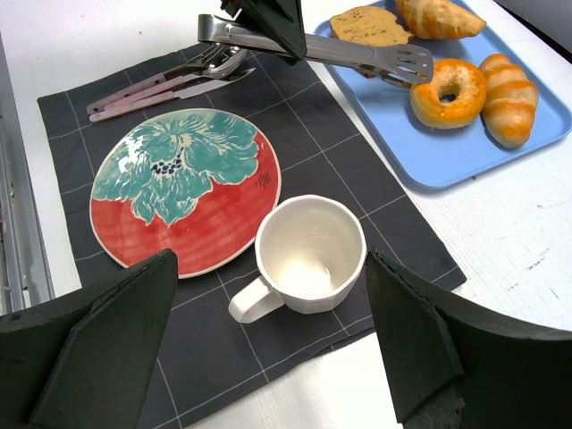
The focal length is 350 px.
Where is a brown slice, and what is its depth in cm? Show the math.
Pixel: (372, 26)
Endpoints: (330, 25), (400, 25)
Size in the image = 400 − 330 = 70 px
Physical size ≈ 9.6 cm
Depth = focal length × physical size ÷ size in the image = 350 × 9.6 ÷ 70 = 48.0 cm
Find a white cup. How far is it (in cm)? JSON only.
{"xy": [308, 255], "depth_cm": 34.2}
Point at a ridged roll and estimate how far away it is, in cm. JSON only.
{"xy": [508, 98], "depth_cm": 39.8}
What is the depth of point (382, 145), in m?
0.429
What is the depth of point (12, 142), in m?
0.482
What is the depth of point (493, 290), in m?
0.348
